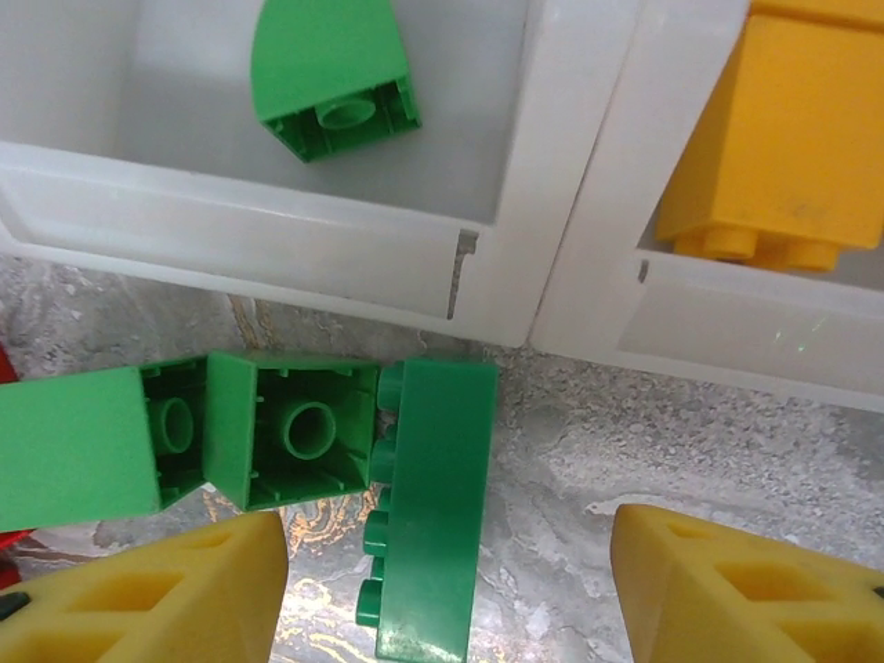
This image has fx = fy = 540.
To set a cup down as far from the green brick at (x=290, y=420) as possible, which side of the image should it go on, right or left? right
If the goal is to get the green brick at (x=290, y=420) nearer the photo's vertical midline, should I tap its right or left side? left
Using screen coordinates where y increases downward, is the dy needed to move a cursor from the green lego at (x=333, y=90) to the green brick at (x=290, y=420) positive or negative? positive
